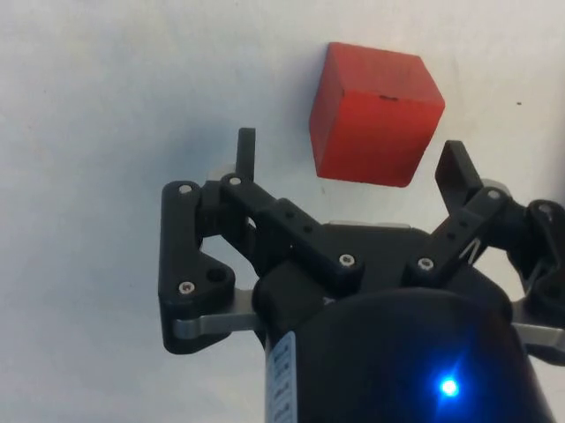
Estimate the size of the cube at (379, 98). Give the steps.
Physical size ≈ 6.8 cm
Edge pixels: (365, 181), (387, 51)
Size in the image = √((387 − 365)² + (181 − 51)²) = 132 px
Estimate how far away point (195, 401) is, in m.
0.488
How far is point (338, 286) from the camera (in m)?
0.134
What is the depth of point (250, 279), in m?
0.386
